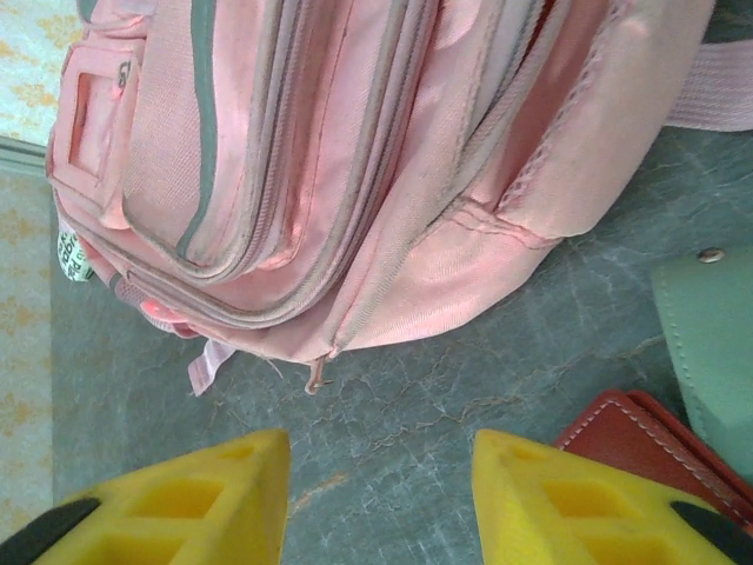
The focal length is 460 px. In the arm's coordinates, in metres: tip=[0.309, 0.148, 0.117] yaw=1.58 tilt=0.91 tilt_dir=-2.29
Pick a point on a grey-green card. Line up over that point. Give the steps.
Grey-green card: pixel (712, 341)
Going straight down, the gripper lands at: (574, 395)
Error right in the picture: about 0.044 m
Error up in the picture: about 0.021 m
Picture right, in the arm's axes = (cos(yaw), sin(yaw)) = (cos(1.58), sin(1.58)) = (-0.009, 1.000)
Picture up, in the arm's axes = (-sin(yaw), cos(yaw)) = (-1.000, -0.009)
Move = error right * picture right + error up * picture up = 0.044 * (-0.009, 1.000) + 0.021 * (-1.000, -0.009) = (-0.021, 0.044) m
Goal = tip + move = (0.309, 0.148) + (-0.021, 0.044) = (0.288, 0.192) m
Length of the move = sqrt((-0.021)^2 + 0.044^2) = 0.049 m
Lined up already (within 0.02 m)? 0.049 >= 0.02, so no
